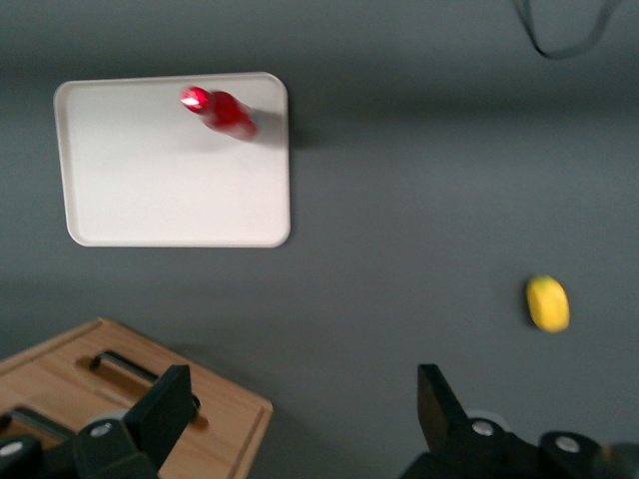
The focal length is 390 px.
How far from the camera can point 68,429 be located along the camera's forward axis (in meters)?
0.425

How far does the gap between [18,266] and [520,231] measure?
32.91 inches

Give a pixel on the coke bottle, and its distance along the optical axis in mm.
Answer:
[222, 111], 461 mm

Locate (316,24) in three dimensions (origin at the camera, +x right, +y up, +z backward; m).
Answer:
(-0.012, 0.323, -0.572)

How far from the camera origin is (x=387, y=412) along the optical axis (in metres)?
0.641

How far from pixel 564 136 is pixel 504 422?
463mm

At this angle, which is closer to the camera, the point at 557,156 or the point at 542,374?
the point at 557,156

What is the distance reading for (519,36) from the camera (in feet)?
1.814

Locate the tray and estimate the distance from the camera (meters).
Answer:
[171, 190], 0.621 meters

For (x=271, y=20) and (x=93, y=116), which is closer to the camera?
(x=271, y=20)

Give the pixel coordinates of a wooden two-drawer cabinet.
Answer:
[130,399]

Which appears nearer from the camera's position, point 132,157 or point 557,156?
point 557,156

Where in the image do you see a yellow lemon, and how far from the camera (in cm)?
[548, 303], 55.3 cm

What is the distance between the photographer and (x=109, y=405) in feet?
1.576

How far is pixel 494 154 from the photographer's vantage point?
576 mm

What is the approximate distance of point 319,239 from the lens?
0.613 metres

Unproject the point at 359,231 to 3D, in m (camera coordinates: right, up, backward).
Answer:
(0.056, 0.014, -0.606)

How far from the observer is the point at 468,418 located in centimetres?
10.1

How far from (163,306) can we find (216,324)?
0.096 meters

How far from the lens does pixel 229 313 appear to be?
2.102 ft

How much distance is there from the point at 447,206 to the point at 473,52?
228mm
